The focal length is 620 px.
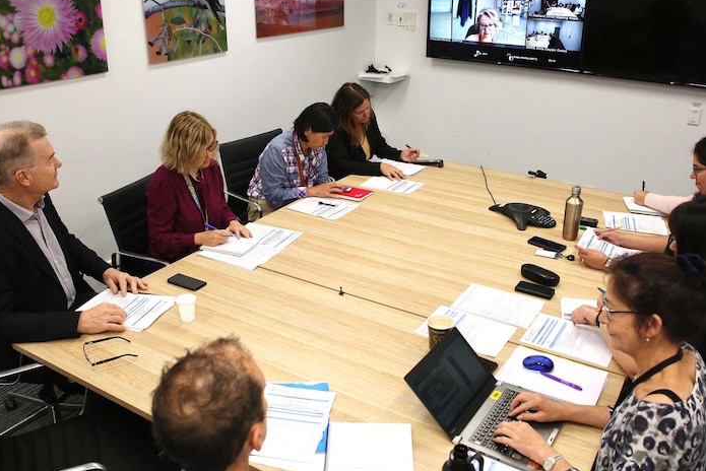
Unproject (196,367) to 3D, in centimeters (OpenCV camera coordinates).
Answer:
(-32, 27, 126)

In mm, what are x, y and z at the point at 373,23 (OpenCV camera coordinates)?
(204, -2113, 6262)

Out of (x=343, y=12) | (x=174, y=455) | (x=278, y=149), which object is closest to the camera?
(x=174, y=455)

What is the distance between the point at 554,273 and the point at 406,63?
398 centimetres

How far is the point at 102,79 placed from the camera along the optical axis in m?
3.93

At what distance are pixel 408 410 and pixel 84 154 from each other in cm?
293

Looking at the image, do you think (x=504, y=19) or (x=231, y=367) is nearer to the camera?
(x=231, y=367)

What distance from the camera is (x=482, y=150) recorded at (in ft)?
19.7

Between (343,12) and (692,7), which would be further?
(343,12)

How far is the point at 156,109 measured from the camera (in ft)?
14.2

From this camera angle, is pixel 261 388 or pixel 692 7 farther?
pixel 692 7

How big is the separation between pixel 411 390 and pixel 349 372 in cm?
28

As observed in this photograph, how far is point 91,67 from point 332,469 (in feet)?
10.2

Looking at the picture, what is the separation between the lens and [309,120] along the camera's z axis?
3.62 m

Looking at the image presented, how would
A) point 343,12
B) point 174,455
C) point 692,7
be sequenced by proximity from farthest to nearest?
point 343,12, point 692,7, point 174,455

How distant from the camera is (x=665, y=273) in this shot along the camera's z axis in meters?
1.58

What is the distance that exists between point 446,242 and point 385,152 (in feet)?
5.44

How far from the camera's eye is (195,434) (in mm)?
1205

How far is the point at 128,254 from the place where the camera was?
10.5ft

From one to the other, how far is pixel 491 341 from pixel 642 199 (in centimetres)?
188

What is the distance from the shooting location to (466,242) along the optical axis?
121 inches

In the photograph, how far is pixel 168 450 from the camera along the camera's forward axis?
1217 mm

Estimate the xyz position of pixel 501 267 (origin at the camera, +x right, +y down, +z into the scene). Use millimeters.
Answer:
(665, 144, 2790)
